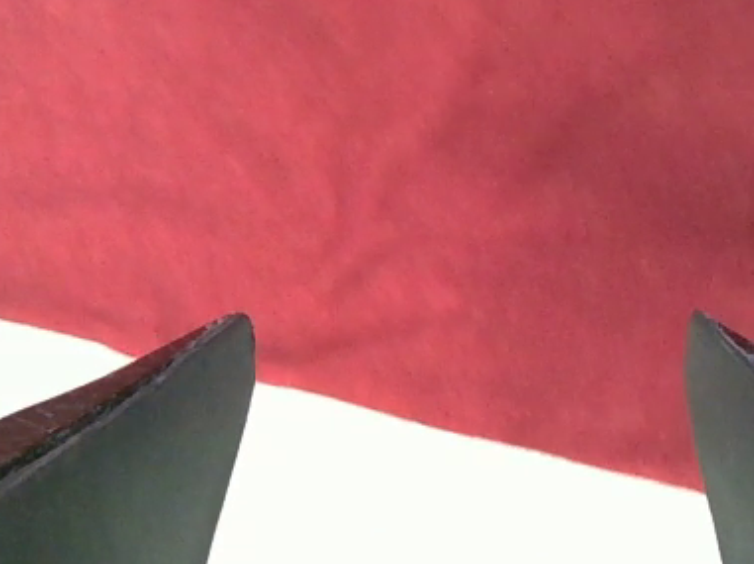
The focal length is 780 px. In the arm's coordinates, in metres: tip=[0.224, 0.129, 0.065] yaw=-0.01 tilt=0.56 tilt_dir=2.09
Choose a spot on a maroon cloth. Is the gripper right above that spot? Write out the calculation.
Maroon cloth: at (462, 74)
Spot straight below the gripper: (540, 232)
Gap right in the picture ≈ -0.020 m
Gap up in the picture ≈ 0.039 m
Picture right, in the arm's axes = (cos(yaw), sin(yaw)) = (cos(-0.01), sin(-0.01)) = (1.000, -0.010)
Picture up, in the arm's axes = (-sin(yaw), cos(yaw)) = (0.010, 1.000)
Move = gap right × picture right + gap up × picture up = -0.020 × (1.000, -0.010) + 0.039 × (0.010, 1.000) = (-0.020, 0.039) m
Target = tip + move = (0.224, 0.129) + (-0.020, 0.039) = (0.204, 0.168) m
Distance to move = √((-0.020)² + 0.039²) = 0.044 m
Lined up (within 0.02 m)? 0.044 ≥ 0.02, so no
